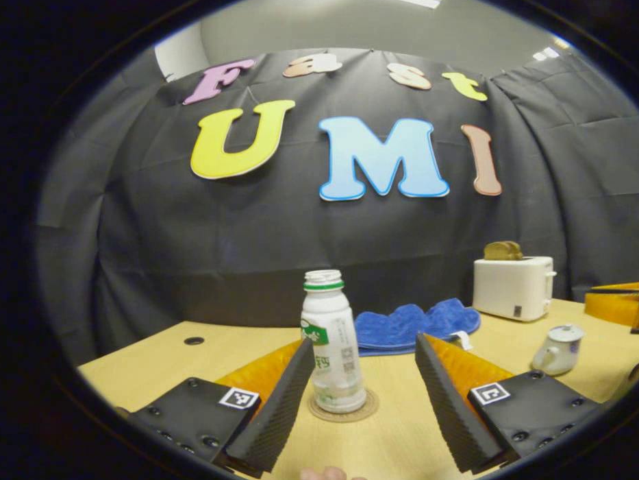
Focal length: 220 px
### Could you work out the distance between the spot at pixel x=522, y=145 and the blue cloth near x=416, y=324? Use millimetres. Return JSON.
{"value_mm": 885}

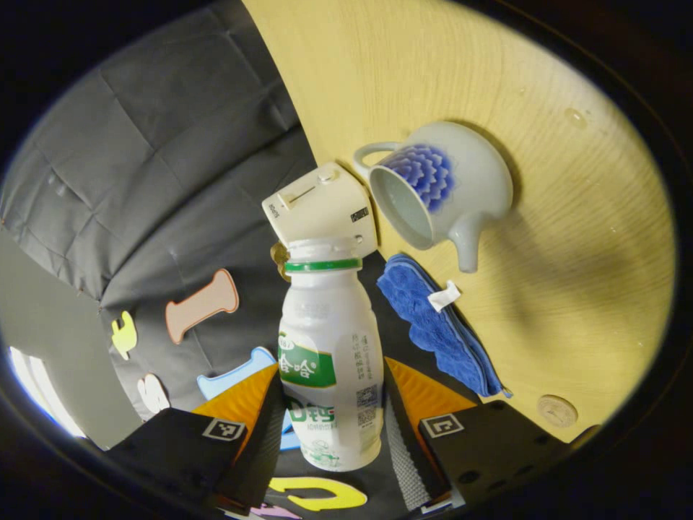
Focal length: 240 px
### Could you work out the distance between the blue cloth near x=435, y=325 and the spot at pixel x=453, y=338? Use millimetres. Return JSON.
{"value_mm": 40}

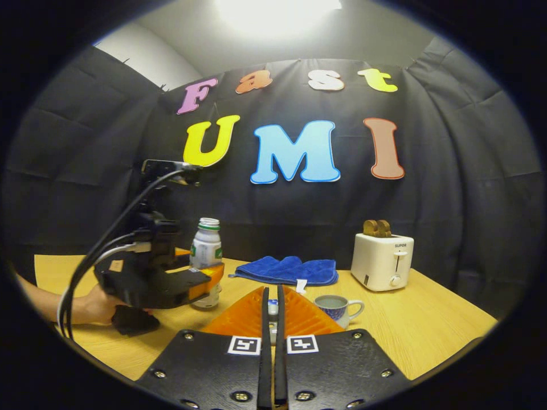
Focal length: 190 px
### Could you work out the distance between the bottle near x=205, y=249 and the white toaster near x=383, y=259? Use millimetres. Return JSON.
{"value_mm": 408}

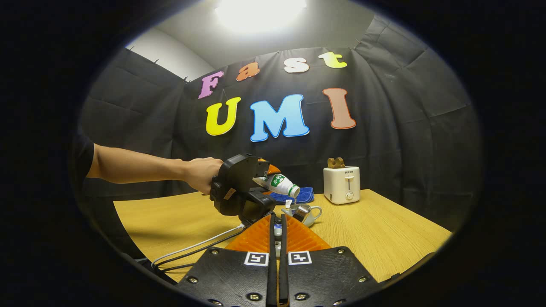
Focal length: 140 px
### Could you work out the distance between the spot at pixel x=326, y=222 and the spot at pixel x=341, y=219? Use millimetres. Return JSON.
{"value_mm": 52}

